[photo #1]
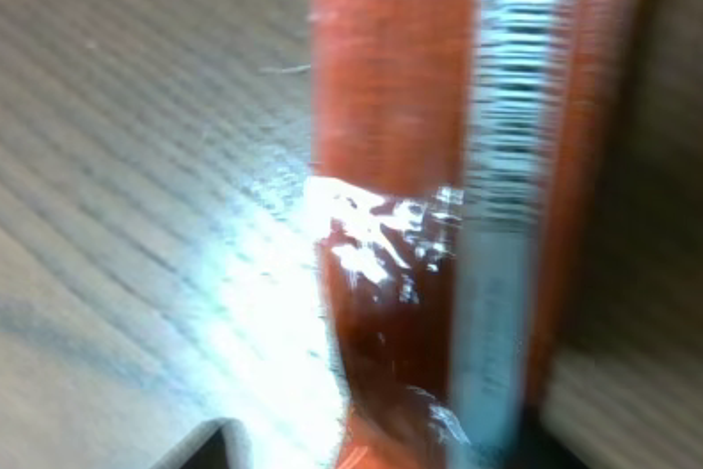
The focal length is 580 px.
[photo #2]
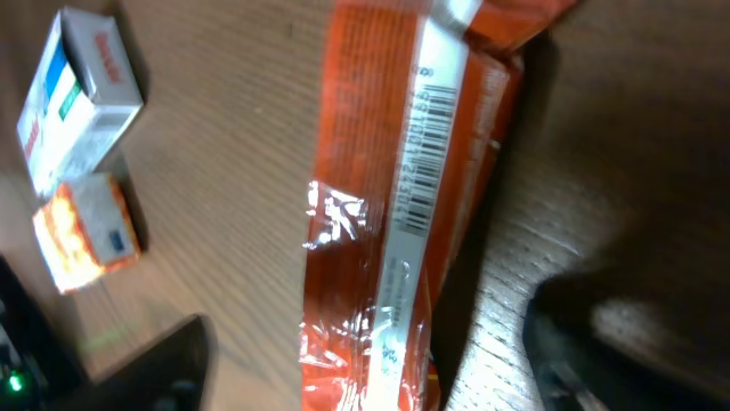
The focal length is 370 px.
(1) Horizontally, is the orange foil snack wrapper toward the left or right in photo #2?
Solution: left
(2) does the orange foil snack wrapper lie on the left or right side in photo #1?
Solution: right
